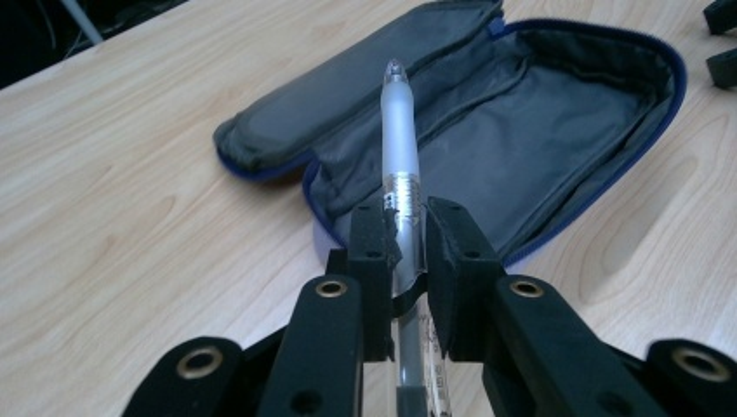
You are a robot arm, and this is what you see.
Query: Along the optical axis, what's the offset from the surface at column 225, row 139 to the surface at column 65, row 47? Report lengths in meters.
Result: My estimate is 1.335 m.
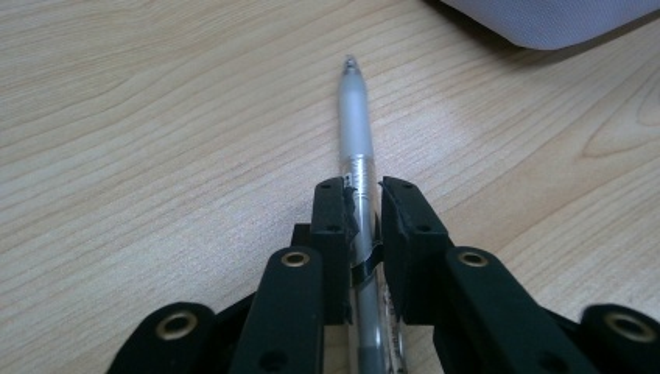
Query: Along the optical axis, what's the offset from the pen near column 357, row 147 to the surface at column 243, row 145? Report lengths in meters.
Result: My estimate is 0.024 m.
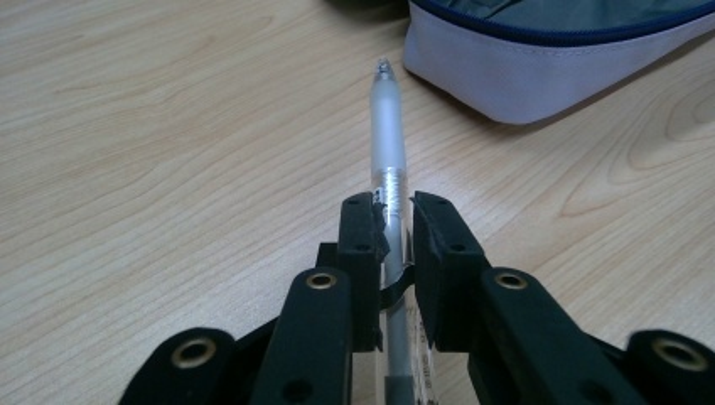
Query: Along the optical axis, what's the offset from the surface at column 530, row 37 to the surface at column 368, row 71? Report lengths in meters.
Result: My estimate is 0.075 m.
